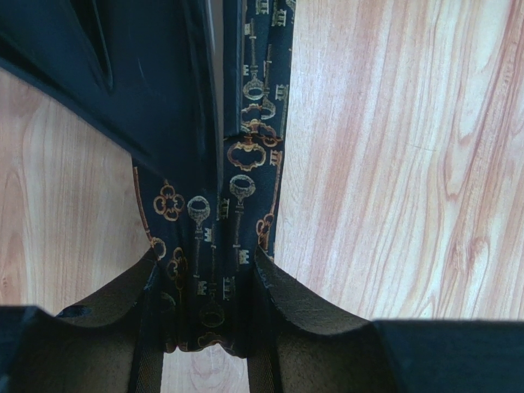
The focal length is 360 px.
Query: How far are the pincers' tips from the patterned fabric near (208, 228) (cm)? Return JSON.
Result: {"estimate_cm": 4.5}
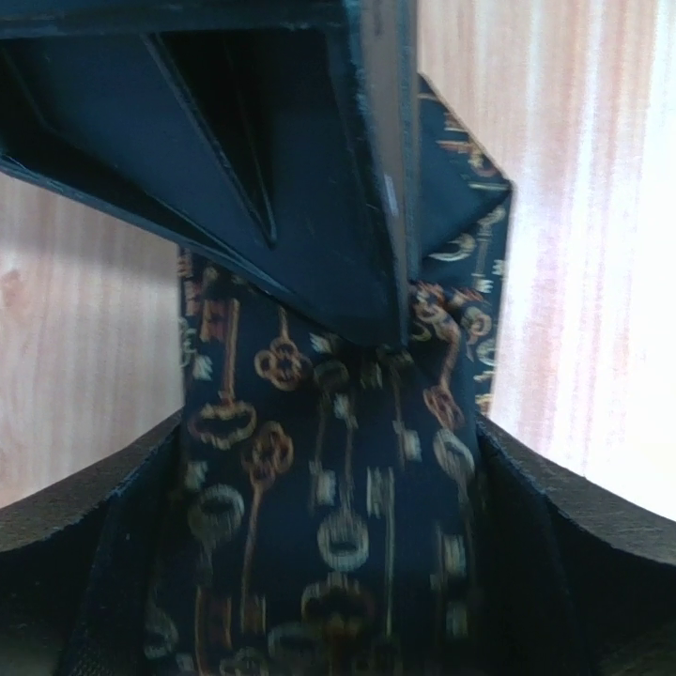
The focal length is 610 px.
Query: How far are the pincers' tips from the fabric near (318, 564) (cm)? Return JSON.
Result: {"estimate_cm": 4.9}
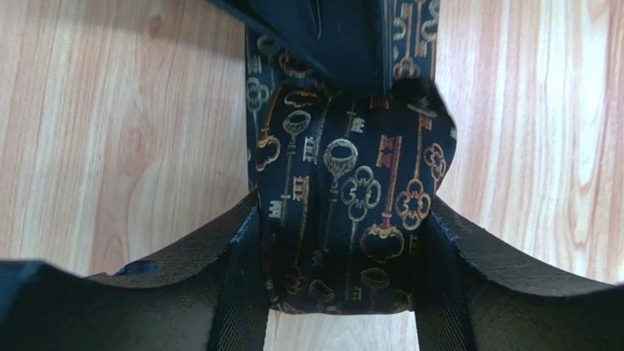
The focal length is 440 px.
Query: How far are the pincers' tips from the patterned fabric near (350, 152) (cm)? Return JSON.
Result: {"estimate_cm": 3.3}
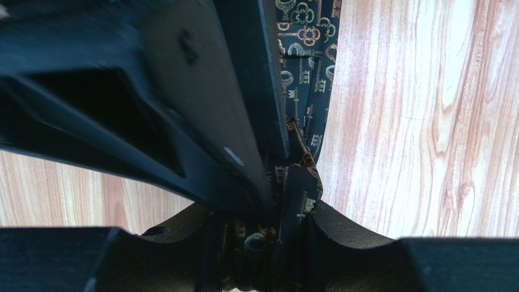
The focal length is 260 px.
Query: How far are the pincers' tips from the patterned fabric near (309, 17) (cm)? Return JSON.
Result: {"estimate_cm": 9.0}
